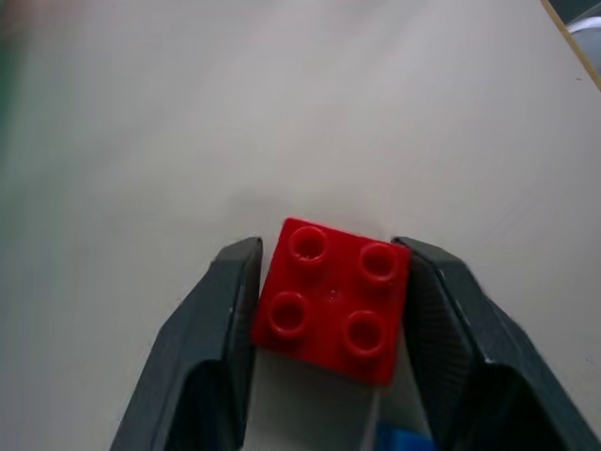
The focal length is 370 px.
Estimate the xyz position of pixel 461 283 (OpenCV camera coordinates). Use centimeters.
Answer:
(3.2, 1.1, 7.4)

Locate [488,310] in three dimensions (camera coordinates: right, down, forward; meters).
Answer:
(0.035, 0.015, 0.067)

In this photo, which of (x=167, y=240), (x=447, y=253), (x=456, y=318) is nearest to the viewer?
(x=456, y=318)

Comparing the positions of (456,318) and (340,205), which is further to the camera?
(340,205)

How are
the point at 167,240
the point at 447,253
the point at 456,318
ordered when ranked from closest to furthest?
the point at 456,318 < the point at 447,253 < the point at 167,240

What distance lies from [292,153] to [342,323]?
0.067 meters

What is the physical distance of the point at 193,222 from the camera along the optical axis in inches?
4.61

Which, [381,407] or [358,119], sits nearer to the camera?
[381,407]

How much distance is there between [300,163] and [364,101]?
36 millimetres

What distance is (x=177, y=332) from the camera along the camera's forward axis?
0.065 metres

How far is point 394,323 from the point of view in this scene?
8.2 cm

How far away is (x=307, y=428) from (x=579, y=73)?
0.154m

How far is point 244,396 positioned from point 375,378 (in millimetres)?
28

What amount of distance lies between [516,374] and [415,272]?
3.1cm

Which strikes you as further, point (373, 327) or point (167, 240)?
point (167, 240)

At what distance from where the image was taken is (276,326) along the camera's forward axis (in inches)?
3.10

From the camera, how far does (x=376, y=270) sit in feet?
0.280

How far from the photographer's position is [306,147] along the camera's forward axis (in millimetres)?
128

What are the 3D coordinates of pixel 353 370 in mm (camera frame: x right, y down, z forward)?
(11, 31, 79)

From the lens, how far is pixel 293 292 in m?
0.081

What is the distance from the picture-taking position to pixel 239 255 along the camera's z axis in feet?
0.282

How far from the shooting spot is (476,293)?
0.071m
